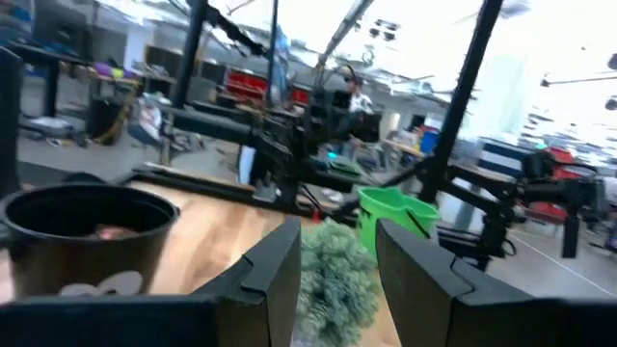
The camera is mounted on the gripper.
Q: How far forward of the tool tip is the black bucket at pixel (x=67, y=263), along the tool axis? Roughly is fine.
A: 117 mm
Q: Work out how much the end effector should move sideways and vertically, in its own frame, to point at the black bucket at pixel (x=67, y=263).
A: Left by 211 mm, down by 99 mm
